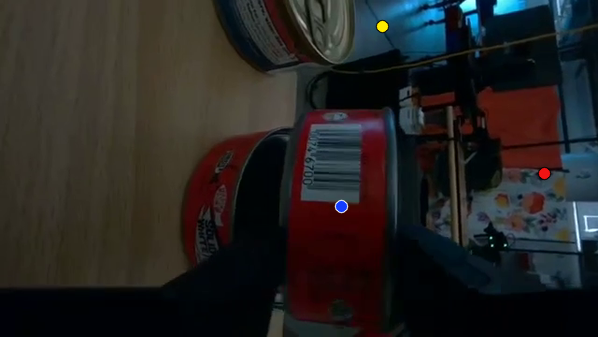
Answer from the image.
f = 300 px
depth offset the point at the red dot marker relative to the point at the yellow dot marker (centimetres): 66.4
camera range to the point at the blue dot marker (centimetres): 8.6
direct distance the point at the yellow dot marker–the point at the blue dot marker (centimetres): 312.9
